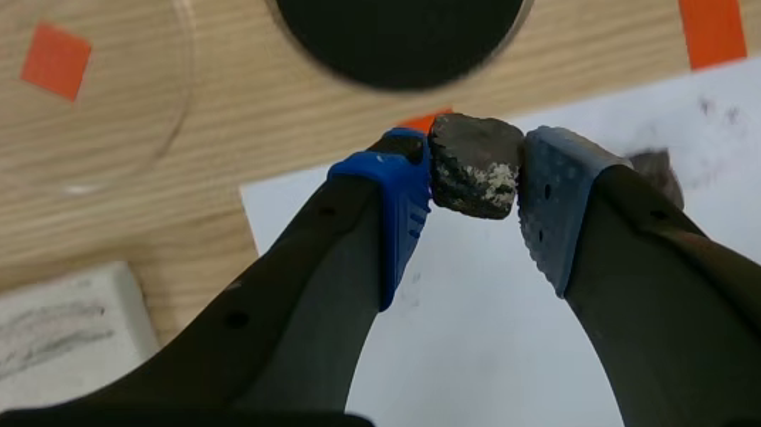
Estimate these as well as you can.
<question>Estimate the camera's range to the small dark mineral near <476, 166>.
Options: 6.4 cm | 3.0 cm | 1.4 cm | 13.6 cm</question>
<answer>13.6 cm</answer>
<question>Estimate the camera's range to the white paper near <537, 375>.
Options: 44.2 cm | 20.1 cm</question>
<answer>20.1 cm</answer>
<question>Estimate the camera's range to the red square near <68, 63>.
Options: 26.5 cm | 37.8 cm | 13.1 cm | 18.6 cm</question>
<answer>18.6 cm</answer>
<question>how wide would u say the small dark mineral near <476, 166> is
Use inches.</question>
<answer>0.8 in</answer>
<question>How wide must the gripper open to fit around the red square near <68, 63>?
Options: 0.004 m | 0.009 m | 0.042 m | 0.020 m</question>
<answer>0.020 m</answer>
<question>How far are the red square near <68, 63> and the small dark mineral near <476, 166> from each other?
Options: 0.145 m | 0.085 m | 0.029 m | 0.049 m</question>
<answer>0.145 m</answer>
